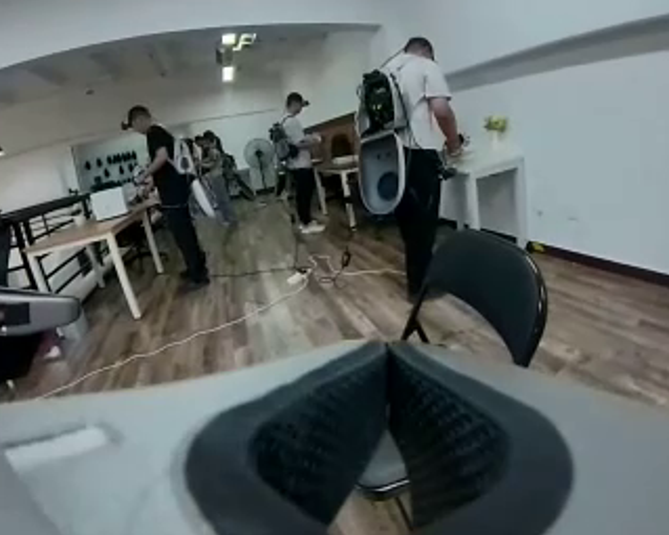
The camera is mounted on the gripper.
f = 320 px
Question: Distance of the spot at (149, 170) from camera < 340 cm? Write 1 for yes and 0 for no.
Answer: 1

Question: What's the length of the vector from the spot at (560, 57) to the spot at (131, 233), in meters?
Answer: Around 4.743 m, point to point.

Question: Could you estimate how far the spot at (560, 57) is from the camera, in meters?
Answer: The depth is 1.331 m.

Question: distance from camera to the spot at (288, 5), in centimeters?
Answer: Depth: 213.4 cm.

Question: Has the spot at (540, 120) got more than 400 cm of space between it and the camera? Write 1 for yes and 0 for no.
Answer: 0

